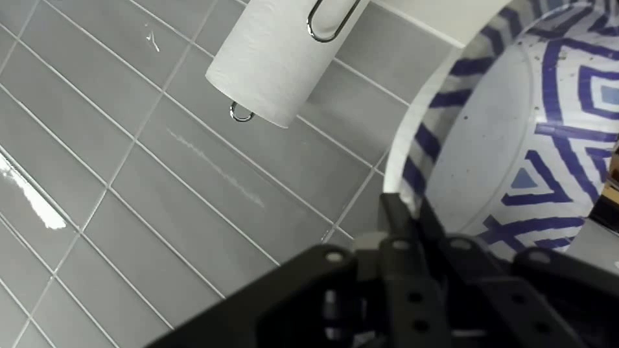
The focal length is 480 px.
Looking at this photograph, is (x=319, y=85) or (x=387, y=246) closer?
(x=387, y=246)

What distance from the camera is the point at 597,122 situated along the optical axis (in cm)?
21.6

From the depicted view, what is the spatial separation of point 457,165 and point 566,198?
0.200 ft

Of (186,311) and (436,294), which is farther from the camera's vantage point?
(186,311)

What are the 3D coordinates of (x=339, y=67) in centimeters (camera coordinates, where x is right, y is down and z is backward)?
(4.5, -16.0, -71.0)

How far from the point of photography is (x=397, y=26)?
0.676 m

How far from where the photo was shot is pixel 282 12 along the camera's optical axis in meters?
0.585

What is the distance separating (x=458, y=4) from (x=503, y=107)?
486 millimetres

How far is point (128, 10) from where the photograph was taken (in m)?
0.927

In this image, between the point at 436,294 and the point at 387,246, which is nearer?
the point at 436,294

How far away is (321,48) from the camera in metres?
0.596

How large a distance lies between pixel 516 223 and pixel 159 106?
2.477ft

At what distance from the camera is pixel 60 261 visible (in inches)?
37.53

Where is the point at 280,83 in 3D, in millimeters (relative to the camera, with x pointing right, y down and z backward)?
(-37, -115, -600)

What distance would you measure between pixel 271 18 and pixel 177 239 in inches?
16.78

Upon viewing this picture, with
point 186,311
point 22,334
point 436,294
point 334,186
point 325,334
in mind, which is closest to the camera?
point 436,294

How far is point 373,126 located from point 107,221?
21.46 inches

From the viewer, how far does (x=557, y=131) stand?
0.221m

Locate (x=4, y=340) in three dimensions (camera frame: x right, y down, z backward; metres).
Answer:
(-0.643, 0.352, -1.012)

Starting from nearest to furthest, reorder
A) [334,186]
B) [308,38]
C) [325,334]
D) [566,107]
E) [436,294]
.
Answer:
[436,294], [325,334], [566,107], [308,38], [334,186]

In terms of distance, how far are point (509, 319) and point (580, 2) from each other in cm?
12.9

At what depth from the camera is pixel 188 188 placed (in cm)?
82.3

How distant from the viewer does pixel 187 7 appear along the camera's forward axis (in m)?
0.861
